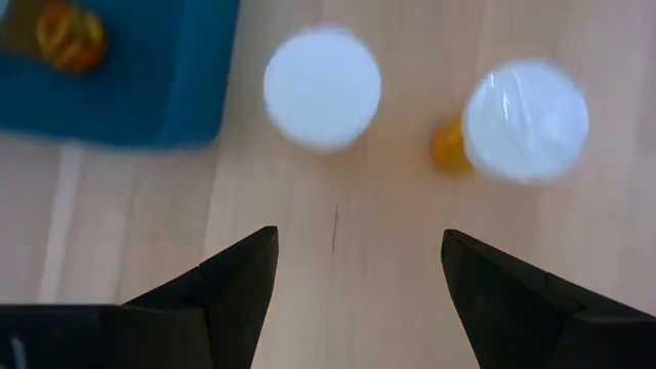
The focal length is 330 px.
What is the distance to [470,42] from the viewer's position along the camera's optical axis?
192 mm

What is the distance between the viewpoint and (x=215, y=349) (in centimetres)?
6.5

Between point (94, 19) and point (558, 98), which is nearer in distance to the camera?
point (558, 98)

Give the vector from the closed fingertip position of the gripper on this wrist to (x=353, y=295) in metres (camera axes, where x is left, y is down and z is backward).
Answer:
(-0.003, 0.043, -0.082)

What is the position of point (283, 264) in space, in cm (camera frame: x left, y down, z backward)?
(2.8, 4.5, -19.3)

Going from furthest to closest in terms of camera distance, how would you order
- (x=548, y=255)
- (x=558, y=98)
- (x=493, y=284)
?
(x=548, y=255) → (x=558, y=98) → (x=493, y=284)

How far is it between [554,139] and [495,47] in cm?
9.5

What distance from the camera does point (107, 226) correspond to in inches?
7.71

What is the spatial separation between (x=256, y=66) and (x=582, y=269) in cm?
22.2

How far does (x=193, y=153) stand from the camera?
19.5 centimetres

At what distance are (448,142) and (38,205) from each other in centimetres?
23.9

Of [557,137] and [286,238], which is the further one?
[286,238]

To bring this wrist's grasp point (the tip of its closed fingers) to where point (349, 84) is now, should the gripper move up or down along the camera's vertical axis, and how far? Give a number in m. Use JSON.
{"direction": "up", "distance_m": 0.058}

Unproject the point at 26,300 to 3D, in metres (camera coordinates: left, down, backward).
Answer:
(0.183, 0.068, -0.197)

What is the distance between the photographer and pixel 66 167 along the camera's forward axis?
7.75 inches

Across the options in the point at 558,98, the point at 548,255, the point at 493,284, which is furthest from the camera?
the point at 548,255

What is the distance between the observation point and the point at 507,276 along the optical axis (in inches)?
2.75

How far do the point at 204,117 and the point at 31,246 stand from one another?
0.448ft

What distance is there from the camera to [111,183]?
0.20 metres

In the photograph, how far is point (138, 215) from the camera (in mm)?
196

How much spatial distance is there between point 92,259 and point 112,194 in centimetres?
4.1

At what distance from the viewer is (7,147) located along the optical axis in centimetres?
19.8

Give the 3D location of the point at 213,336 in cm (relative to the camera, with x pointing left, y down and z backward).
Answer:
(2.3, 2.9, -6.4)

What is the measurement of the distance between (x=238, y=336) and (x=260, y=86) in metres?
0.15

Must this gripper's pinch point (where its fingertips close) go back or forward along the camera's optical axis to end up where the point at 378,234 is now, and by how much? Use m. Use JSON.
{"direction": "forward", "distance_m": 0.082}

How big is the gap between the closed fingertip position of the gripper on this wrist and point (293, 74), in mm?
68
